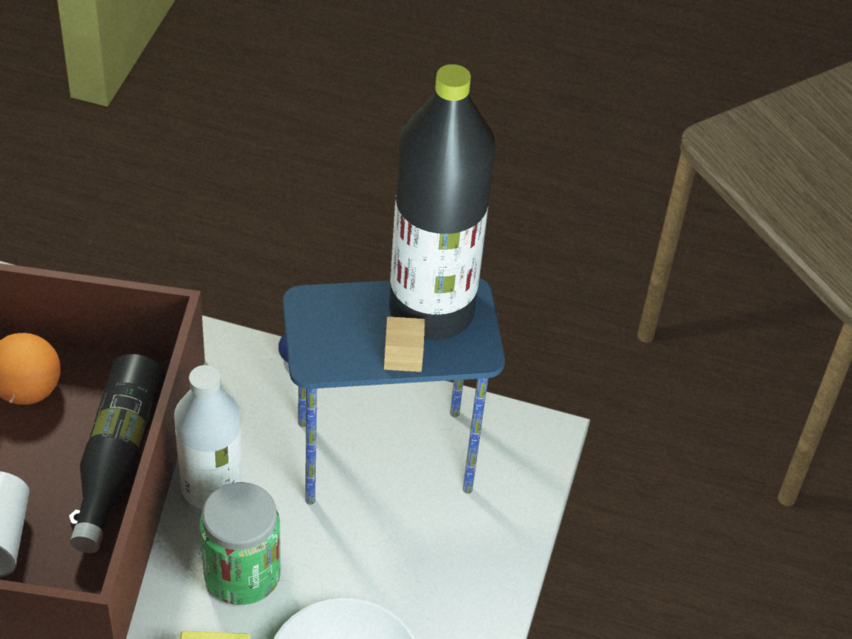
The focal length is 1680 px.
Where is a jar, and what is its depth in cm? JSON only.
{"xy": [241, 543], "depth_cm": 163.7}
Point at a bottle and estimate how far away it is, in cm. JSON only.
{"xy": [206, 439], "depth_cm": 168.5}
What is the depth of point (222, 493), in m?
1.671
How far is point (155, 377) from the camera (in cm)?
184.5
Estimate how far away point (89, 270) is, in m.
2.875
